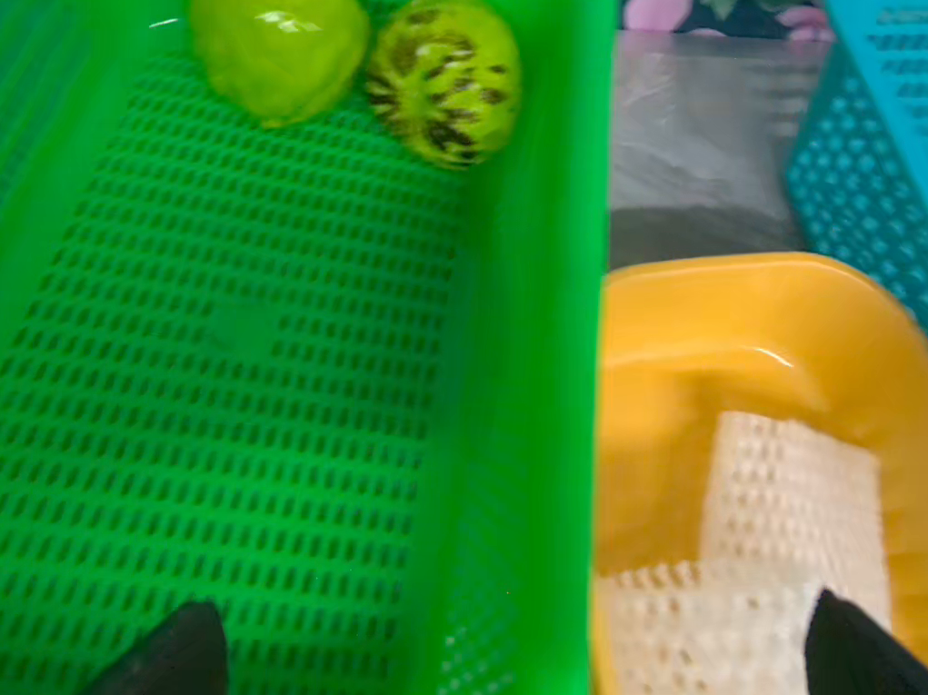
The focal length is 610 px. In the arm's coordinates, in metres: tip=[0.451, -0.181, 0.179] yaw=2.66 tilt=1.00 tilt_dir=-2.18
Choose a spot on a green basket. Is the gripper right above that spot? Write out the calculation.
Green basket: pixel (104, 353)
Spot straight below the gripper: (460, 645)
Gap right in the image ~ -0.146 m
Gap up in the image ~ 0.098 m
Image right, in the arm's axes = (cos(yaw), sin(yaw)) = (cos(2.66), sin(2.66)) = (-0.886, 0.463)
Image up, in the arm's axes = (-sin(yaw), cos(yaw)) = (-0.463, -0.886)
Move = gap right * image right + gap up * image up = -0.146 * (-0.886, 0.463) + 0.098 * (-0.463, -0.886) = (0.084, -0.154) m
Goal = tip + move = (0.451, -0.181) + (0.084, -0.154) = (0.535, -0.335) m
Length of the move = sqrt(0.084**2 + (-0.154)**2) = 0.175 m
Lined up (within 0.02 m)? 0.175 >= 0.02, so no
